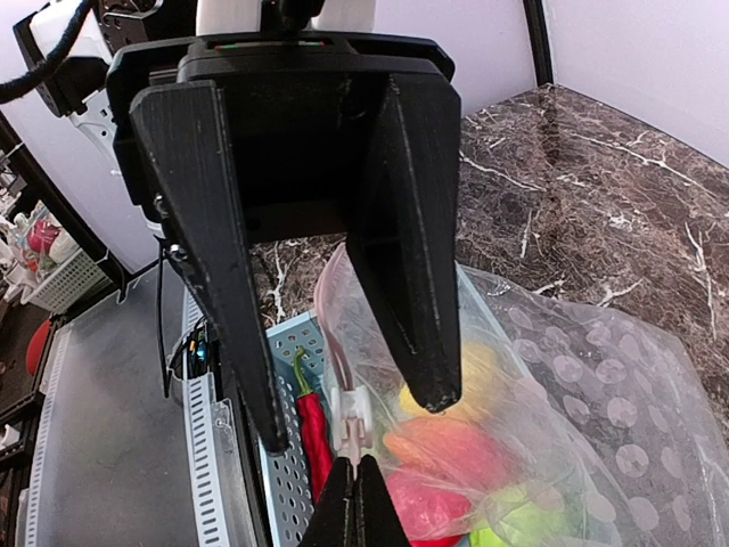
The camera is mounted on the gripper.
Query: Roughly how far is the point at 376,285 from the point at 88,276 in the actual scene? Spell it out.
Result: eight hundred thirty-six millimetres
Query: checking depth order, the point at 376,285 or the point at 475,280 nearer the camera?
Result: the point at 376,285
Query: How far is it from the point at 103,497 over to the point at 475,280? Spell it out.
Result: five hundred forty-seven millimetres
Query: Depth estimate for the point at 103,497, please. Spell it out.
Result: three hundred seventy-nine millimetres
